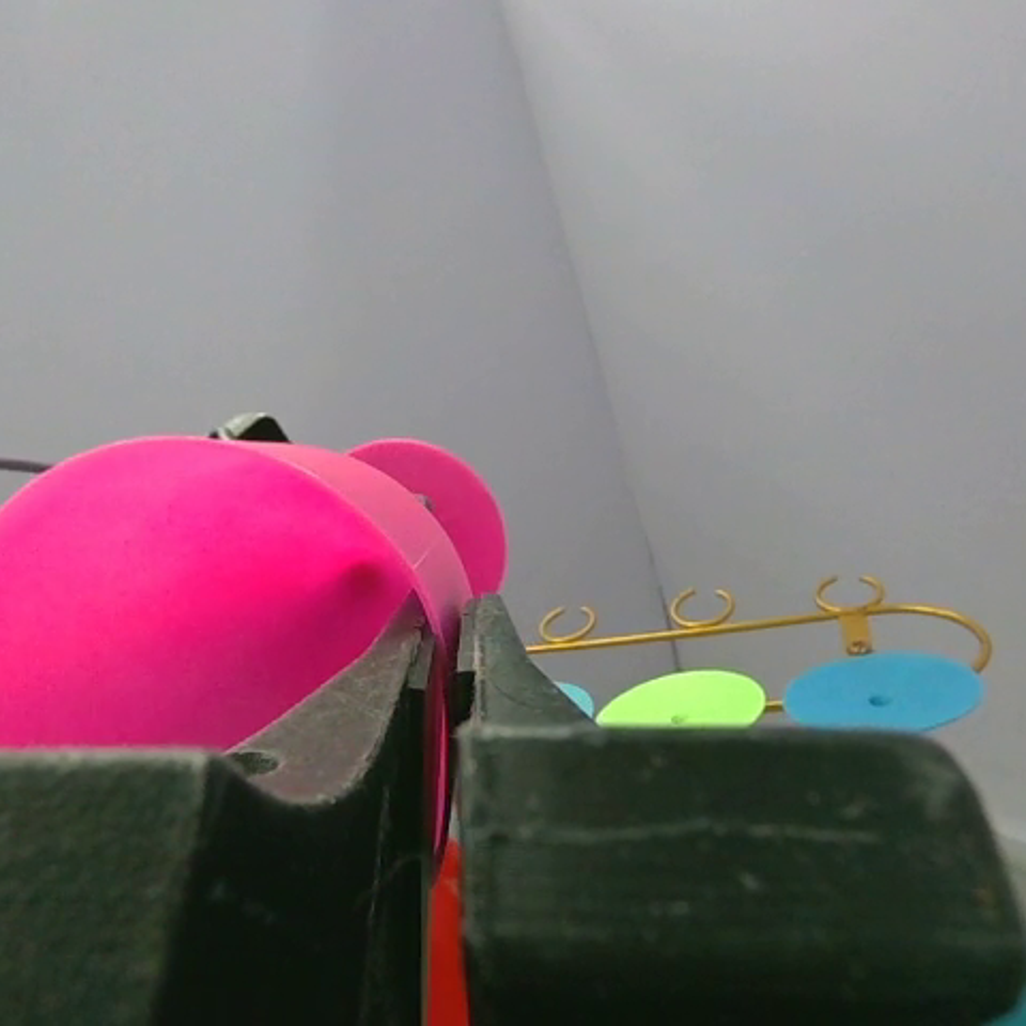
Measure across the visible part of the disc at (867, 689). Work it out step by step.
Actual size ≈ 7.3 cm
Endpoints: (790, 686), (980, 695)
Size in pixels = √((980 − 790)² + (695 − 686)²) = 190 px
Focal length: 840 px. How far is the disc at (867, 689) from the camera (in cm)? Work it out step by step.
Distance from the camera = focal length × actual size / size in pixels = 840 × 7.3 / 190 = 32.3 cm
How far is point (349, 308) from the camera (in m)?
0.760
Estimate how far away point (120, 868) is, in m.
0.031
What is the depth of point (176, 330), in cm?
68.5
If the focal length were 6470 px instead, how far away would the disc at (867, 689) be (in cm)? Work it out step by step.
Distance from the camera = focal length × actual size / size in pixels = 6470 × 7.3 / 190 = 248.6 cm
